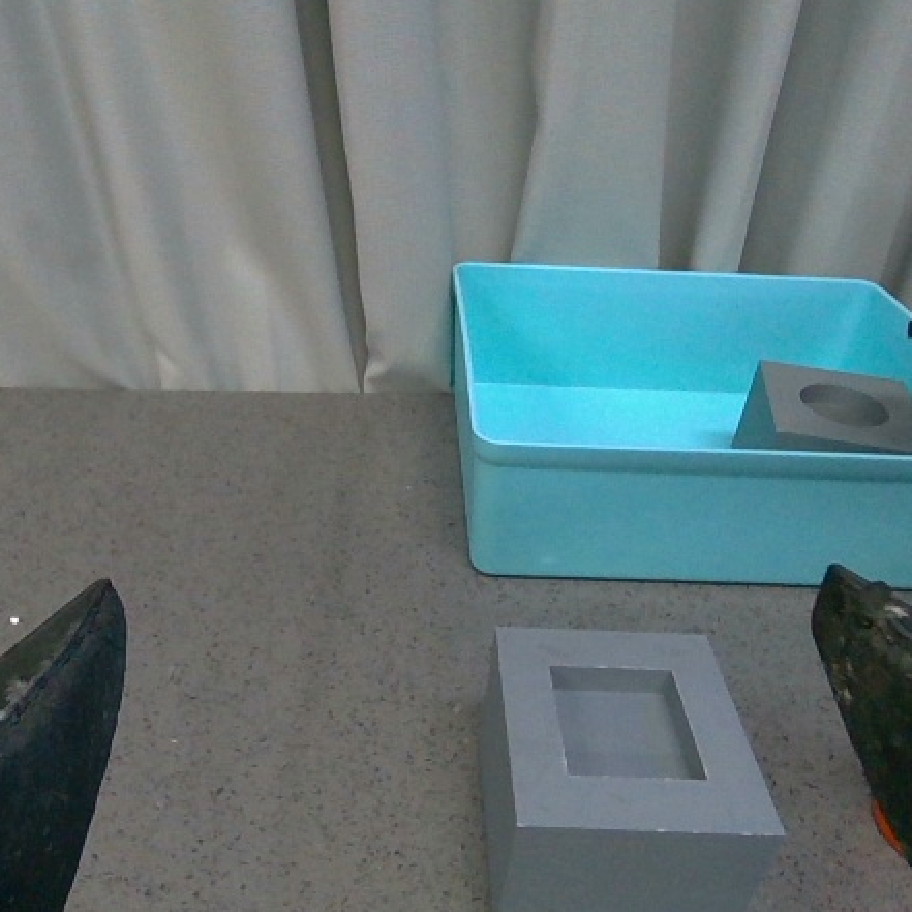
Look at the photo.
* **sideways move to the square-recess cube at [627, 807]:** 3 inches to the right
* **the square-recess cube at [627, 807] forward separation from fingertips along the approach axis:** 4 inches
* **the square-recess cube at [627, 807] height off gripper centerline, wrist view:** 7 inches down
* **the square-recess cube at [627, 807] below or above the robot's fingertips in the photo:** below
